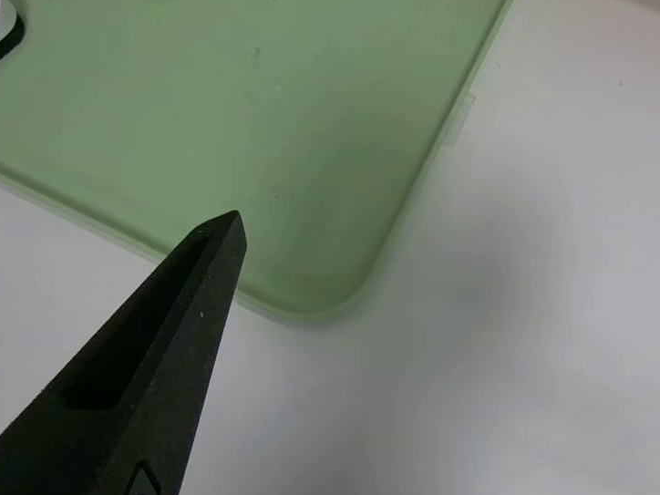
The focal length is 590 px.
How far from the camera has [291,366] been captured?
10.72 inches

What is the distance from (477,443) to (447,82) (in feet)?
0.573

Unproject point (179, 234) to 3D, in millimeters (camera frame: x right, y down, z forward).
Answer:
(-70, -6, 295)

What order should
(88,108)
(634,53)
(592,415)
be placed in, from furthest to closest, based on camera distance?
(88,108), (634,53), (592,415)

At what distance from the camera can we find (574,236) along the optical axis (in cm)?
26.7

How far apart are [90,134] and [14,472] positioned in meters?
0.272

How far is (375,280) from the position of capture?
10.87 inches

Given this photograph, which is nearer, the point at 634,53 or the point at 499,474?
the point at 499,474

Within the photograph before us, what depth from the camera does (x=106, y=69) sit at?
32.3 centimetres

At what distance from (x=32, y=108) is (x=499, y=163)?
23.6cm

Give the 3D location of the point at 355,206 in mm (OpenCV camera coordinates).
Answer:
(13, -20, 286)

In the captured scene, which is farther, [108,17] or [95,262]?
[108,17]

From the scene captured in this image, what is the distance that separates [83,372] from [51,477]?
1.7cm

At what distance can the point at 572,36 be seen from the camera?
0.292 meters

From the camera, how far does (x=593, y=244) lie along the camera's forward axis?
26.4 centimetres

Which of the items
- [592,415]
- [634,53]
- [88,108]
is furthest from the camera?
[88,108]

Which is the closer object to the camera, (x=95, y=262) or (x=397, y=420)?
(x=397, y=420)

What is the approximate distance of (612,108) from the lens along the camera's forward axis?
279 mm

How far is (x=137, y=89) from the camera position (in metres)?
0.318

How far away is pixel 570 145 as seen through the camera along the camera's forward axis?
0.912ft

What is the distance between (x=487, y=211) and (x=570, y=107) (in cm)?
7.0

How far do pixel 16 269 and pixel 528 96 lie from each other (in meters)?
0.262

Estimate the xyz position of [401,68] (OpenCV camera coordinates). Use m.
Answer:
(0.037, -0.091, 0.300)
